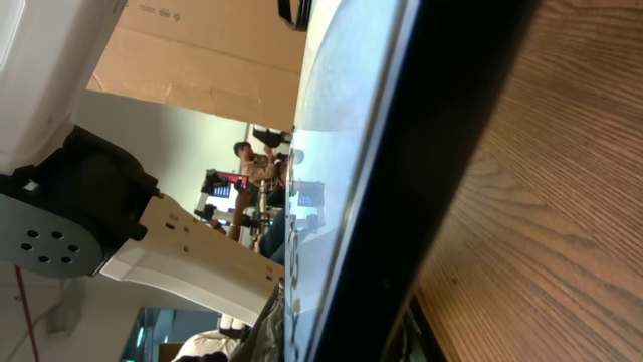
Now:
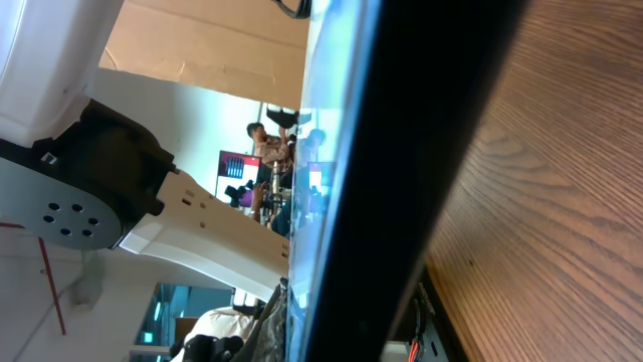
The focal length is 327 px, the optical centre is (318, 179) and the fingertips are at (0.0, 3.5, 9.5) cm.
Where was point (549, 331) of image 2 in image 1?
[530, 348]
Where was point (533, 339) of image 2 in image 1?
[516, 356]
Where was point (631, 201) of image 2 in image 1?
[598, 219]
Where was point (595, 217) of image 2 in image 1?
[567, 235]
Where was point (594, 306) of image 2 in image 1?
[570, 322]
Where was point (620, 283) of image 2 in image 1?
[593, 298]
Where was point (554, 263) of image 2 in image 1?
[532, 281]
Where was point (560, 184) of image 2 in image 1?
[534, 203]
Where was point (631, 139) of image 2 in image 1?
[595, 160]
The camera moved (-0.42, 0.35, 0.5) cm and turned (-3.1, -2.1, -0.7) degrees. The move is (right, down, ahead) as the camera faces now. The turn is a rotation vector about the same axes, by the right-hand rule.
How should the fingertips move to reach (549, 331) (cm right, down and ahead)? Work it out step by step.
Match in image 1: (530, 348)
Lens distortion: small
With the camera's turn undone = (530, 348) rotated by (3.1, 2.1, 0.7) degrees = (540, 333)
Shift in x = 540 - 549 = -9 px, too small to triangulate
Depth by eye ≈ 25.6 cm
Right of the camera ≈ 18.3 cm
Down from the camera ≈ 12.0 cm
Offset = (right, down, depth) - fingertips = (18.3, 12.0, 25.6) - (0.0, 3.5, 9.5) = (18.3, 8.5, 16.1) cm
If I closed now, would that point be between the fingertips? no
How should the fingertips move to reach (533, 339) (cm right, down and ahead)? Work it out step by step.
Match in image 1: (516, 356)
Lens distortion: small
With the camera's turn undone = (516, 356) rotated by (3.1, 2.1, 0.7) degrees = (525, 340)
Shift in x = 525 - 533 = -8 px, too small to triangulate
Depth by eye ≈ 26.7 cm
Right of the camera ≈ 17.8 cm
Down from the camera ≈ 13.2 cm
Offset = (right, down, depth) - fingertips = (17.8, 13.2, 26.7) - (0.0, 3.5, 9.5) = (17.8, 9.7, 17.2) cm
If I closed now, would that point be between the fingertips? no
